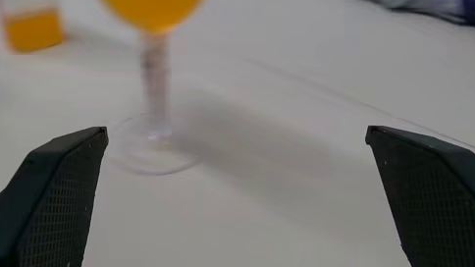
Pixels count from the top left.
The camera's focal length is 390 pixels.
**If a marble started at the drink and rolled straight toward the left edge of the photo, would it cross the photo's centre line?
Options: yes | no**
no

**Would taping a card over the left half of the image leave the drink mostly uncovered?
Options: yes | no**
no

